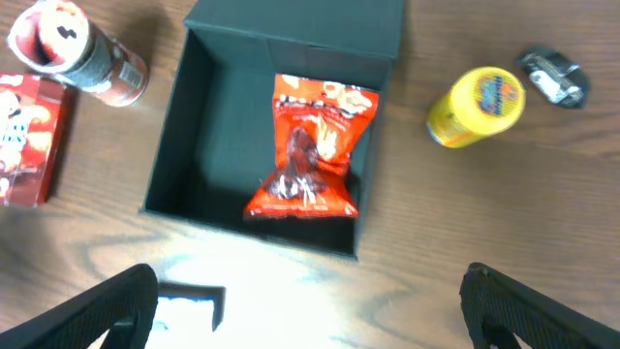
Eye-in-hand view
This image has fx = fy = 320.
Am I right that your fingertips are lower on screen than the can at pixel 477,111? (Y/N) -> Y
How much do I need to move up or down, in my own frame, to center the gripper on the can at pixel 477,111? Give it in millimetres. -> up: 10 mm
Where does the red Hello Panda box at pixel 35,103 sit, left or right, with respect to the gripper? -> left
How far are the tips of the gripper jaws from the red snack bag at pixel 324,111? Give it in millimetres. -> 245 mm
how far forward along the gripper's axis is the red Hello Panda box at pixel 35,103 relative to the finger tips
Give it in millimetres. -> 263 mm
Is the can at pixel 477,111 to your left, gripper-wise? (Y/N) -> N
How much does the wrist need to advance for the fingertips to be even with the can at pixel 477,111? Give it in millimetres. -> 183 mm
